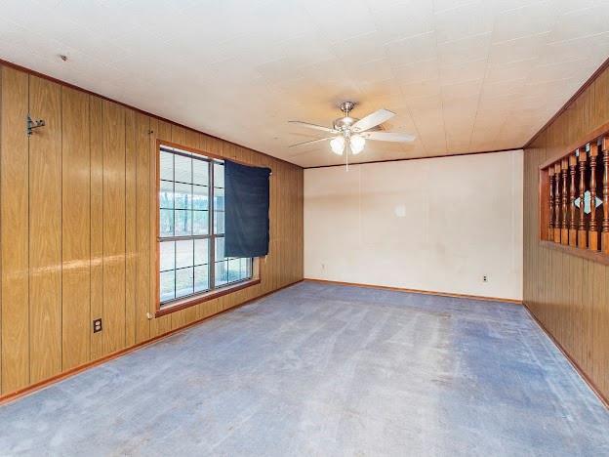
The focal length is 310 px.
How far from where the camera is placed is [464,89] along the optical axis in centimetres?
272

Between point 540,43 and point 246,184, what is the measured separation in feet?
12.3

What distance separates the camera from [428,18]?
1788mm

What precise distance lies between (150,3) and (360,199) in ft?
16.3

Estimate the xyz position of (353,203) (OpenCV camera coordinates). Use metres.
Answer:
(1.00, -0.50, 6.26)

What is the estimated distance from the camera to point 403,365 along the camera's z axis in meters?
2.83

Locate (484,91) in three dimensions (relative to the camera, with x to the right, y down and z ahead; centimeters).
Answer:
(161, -122, 276)

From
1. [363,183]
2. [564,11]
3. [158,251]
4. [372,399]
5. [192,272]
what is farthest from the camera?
[363,183]

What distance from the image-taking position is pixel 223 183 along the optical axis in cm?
460

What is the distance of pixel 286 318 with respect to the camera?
416 centimetres

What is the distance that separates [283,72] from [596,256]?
2.82 m

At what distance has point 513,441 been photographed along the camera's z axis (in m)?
1.87

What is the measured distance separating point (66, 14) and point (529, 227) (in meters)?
5.46

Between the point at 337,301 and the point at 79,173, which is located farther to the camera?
the point at 337,301

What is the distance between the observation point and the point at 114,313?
306 cm

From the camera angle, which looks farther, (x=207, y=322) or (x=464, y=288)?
(x=464, y=288)

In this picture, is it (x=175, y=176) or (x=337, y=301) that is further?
(x=337, y=301)

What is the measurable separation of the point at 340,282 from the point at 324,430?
445 cm

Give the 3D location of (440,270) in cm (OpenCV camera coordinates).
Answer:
(241, 75, 547)

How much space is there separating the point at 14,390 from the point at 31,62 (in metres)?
2.45

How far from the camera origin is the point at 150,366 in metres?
2.82

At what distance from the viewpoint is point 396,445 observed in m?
1.84

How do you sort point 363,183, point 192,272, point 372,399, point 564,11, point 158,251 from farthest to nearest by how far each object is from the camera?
point 363,183, point 192,272, point 158,251, point 372,399, point 564,11
